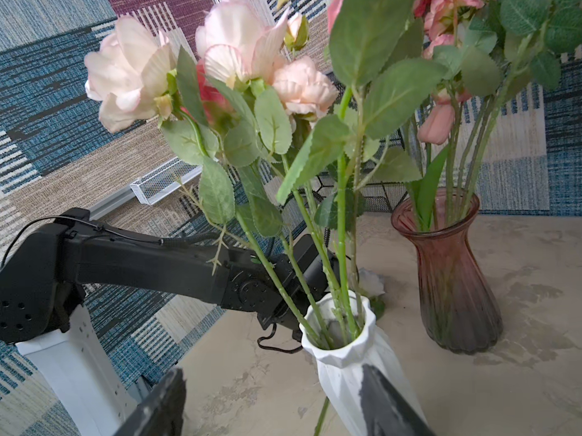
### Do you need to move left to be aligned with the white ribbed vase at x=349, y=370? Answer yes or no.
no

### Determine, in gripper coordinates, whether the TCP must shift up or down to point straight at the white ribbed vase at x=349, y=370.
down

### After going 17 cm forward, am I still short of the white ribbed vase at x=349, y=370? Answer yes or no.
no

